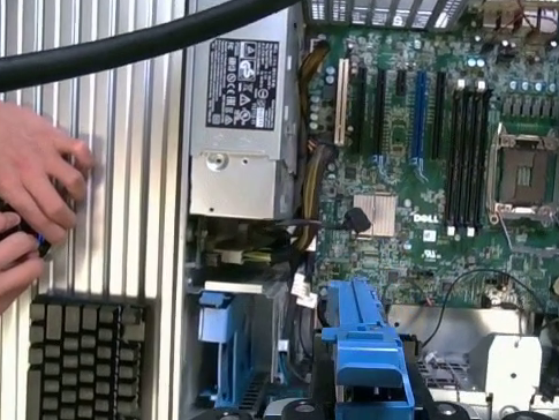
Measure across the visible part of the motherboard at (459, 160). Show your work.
True span: about 26.9 cm
Edge pixels: (454, 278), (466, 22)
Span in pixels = sqrt((466 - 454)^2 + (278 - 22)^2) = 256 px
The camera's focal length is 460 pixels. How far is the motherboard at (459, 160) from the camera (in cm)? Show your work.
Distance = focal length * true span / span in pixels = 460 * 26.9 / 256 = 48.3 cm
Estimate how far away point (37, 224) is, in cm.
46.0
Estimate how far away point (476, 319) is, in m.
0.50
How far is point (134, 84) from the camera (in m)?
0.50
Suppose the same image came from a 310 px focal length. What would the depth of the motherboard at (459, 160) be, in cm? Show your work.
Distance = focal length * true span / span in pixels = 310 * 26.9 / 256 = 32.6 cm
